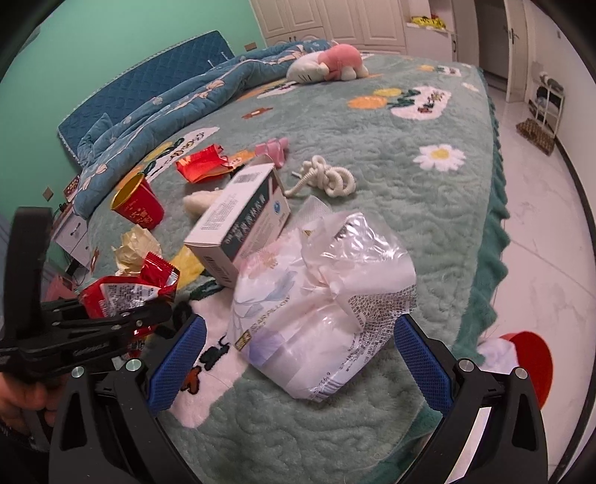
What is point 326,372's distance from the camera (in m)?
0.116

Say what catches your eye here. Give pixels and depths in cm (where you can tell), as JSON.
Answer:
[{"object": "plush toy", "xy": [328, 63], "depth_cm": 53.5}, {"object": "clear plastic pillow bag", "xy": [320, 298]}, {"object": "blue quilt", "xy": [179, 101]}, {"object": "red bin", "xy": [529, 361]}, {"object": "coiled white cord", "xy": [328, 175]}]

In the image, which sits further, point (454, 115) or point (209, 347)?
point (454, 115)

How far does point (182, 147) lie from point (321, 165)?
19.57 inches

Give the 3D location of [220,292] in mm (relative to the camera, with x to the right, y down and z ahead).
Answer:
(-75, 39, 214)

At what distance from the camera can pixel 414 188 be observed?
226 millimetres

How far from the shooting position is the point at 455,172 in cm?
21.9

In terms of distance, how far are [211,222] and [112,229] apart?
1.312 ft

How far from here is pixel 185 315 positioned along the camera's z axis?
0.210 metres

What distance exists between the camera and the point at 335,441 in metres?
0.108

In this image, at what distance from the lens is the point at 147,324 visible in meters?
0.148

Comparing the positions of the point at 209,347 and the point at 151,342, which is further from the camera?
the point at 151,342

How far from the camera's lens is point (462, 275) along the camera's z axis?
148 millimetres

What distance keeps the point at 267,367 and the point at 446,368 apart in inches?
4.03

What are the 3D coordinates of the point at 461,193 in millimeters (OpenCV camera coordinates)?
(179, -65, 198)

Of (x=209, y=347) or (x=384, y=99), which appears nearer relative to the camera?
(x=209, y=347)

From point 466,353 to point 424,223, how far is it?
0.402 ft

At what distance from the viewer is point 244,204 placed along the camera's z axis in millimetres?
183
